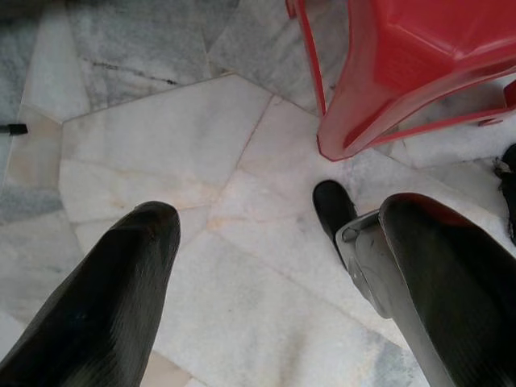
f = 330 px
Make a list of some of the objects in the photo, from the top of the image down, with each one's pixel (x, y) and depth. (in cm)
red plastic stool: [404, 56]; 20.1 cm
black fabric item: [334, 208]; 61.4 cm

